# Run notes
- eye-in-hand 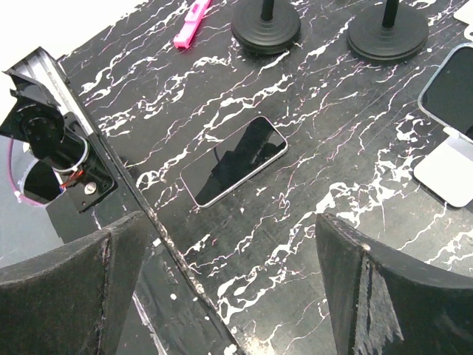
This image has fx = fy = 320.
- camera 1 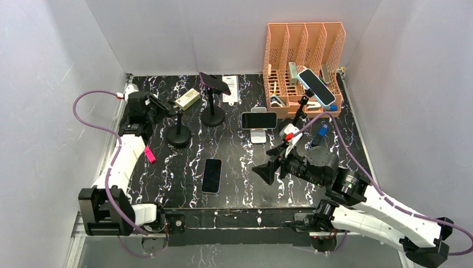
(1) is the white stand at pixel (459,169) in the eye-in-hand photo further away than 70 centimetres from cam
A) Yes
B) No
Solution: B
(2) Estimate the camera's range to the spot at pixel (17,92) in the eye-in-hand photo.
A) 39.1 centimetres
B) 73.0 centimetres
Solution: A
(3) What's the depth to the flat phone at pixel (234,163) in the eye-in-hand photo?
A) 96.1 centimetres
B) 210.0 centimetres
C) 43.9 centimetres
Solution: C
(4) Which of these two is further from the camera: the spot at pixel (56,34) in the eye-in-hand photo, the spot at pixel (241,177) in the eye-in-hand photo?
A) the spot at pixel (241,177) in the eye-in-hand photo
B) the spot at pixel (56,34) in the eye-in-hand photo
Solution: B
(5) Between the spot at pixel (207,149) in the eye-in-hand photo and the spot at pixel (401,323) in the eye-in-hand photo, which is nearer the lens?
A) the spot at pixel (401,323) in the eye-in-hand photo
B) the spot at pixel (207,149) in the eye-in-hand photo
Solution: A
